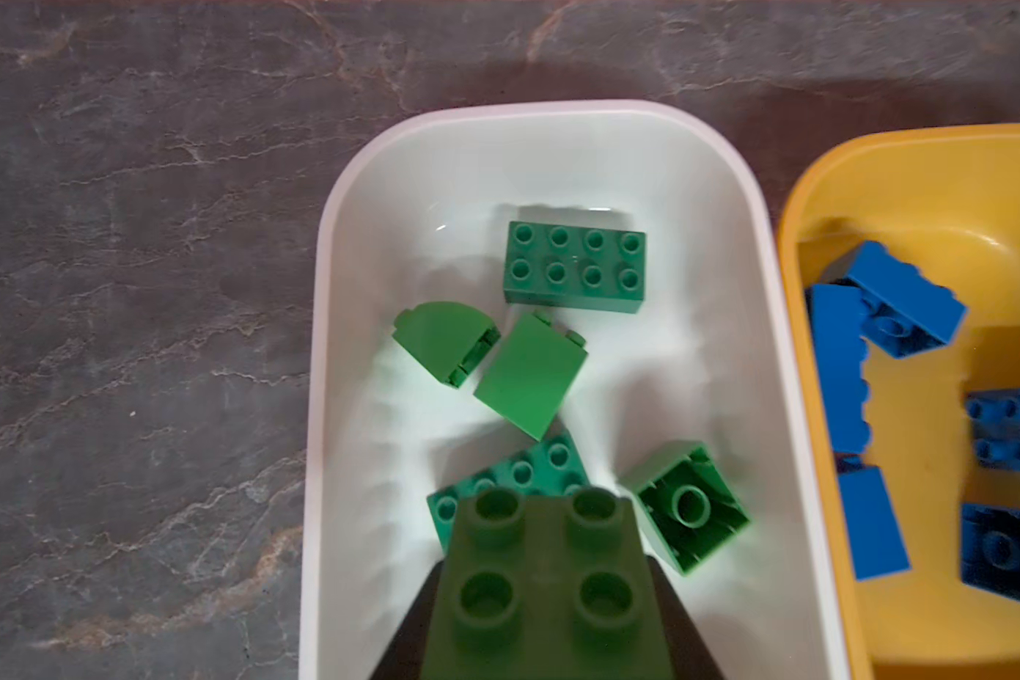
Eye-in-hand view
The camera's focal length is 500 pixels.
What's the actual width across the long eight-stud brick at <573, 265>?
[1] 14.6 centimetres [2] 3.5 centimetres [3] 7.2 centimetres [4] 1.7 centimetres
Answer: [2] 3.5 centimetres
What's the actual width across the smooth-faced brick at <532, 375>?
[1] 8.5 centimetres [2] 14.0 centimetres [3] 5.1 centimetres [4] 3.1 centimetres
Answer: [4] 3.1 centimetres
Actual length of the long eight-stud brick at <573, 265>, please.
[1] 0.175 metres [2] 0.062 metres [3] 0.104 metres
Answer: [2] 0.062 metres
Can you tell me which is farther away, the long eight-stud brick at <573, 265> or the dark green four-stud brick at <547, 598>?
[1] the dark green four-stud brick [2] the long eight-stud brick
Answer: [2] the long eight-stud brick
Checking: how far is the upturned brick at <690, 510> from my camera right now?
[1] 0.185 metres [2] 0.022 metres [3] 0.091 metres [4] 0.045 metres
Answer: [1] 0.185 metres
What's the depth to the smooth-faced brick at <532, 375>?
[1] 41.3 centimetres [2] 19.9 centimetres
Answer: [2] 19.9 centimetres
